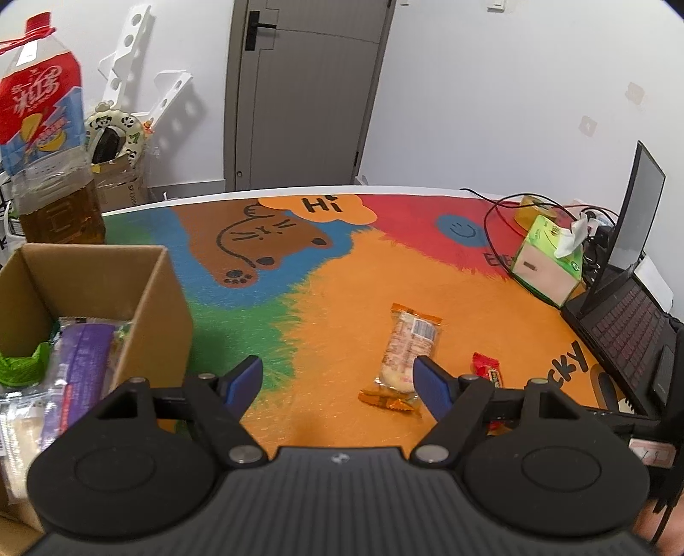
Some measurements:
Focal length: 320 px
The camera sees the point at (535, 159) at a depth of 82.6 centimetres.
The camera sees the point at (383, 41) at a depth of 142.3 centimetres.
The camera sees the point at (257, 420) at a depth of 21.0 centimetres.
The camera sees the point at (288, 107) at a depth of 156.9 centimetres.
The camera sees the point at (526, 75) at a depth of 74.5 centimetres.
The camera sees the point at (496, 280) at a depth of 38.2 centimetres.
